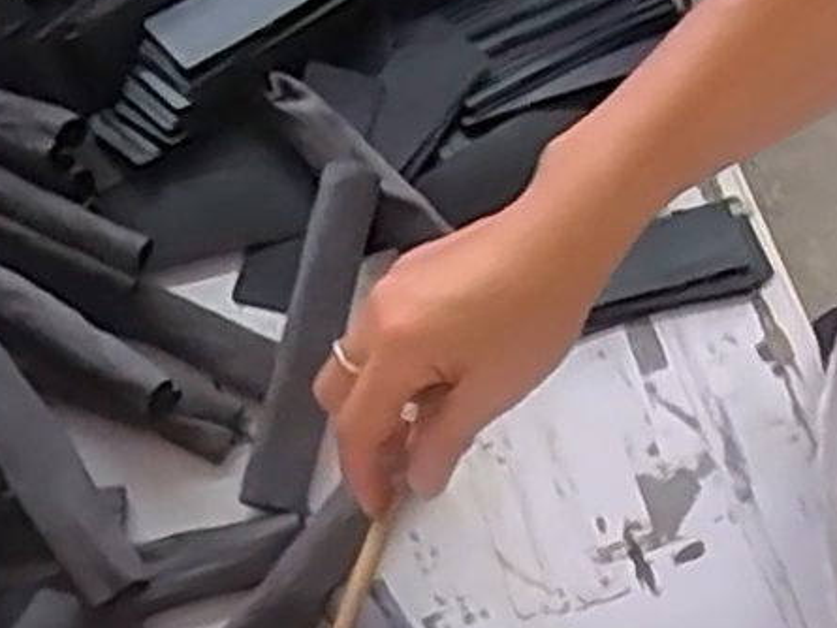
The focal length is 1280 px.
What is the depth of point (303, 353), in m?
0.677
